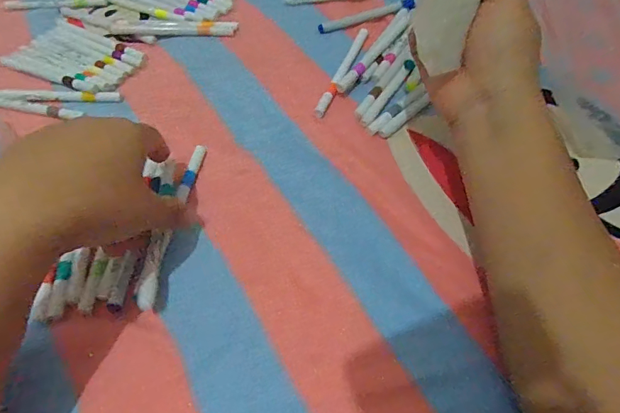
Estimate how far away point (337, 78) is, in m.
0.388
